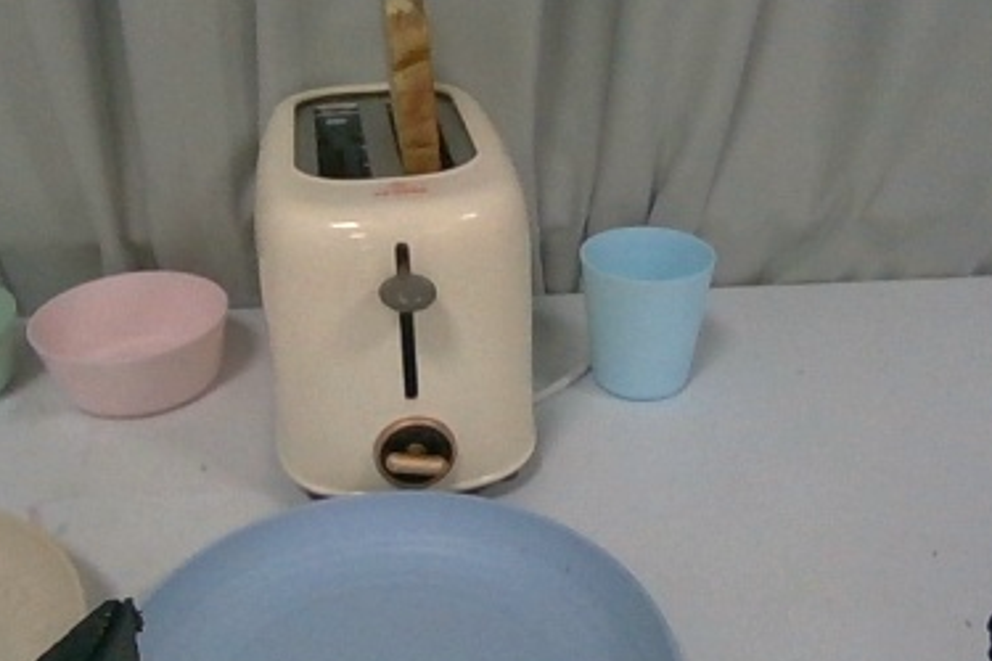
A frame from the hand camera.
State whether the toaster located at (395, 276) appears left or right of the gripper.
Left.
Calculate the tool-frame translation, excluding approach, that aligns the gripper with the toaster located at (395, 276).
Left 28 millimetres; down 122 millimetres.
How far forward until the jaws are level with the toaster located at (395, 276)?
336 millimetres.
